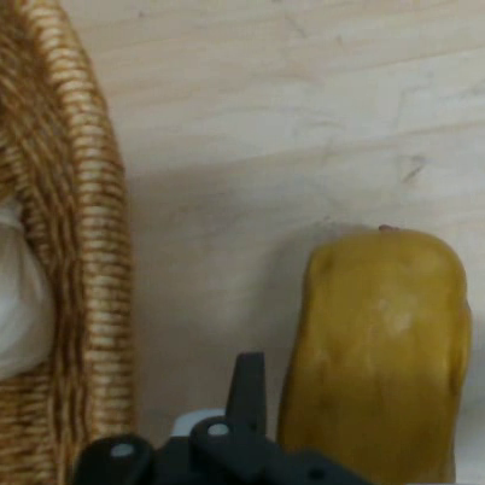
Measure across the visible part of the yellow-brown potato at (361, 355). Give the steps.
Actual size ≈ 4.9 cm
Opposite edges: (294, 347), (465, 368)
Size in pixels = √((465 − 294)² + (368 − 347)²) = 172 px
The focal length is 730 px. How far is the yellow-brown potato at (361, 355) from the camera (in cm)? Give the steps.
Depth = focal length × actual size / size in pixels = 730 × 4.9 / 172 = 20.8 cm
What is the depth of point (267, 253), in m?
0.249
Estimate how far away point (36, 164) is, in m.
0.247
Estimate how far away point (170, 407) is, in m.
0.246
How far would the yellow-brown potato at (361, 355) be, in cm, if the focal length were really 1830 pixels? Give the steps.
Depth = focal length × actual size / size in pixels = 1830 × 4.9 / 172 = 52.1 cm
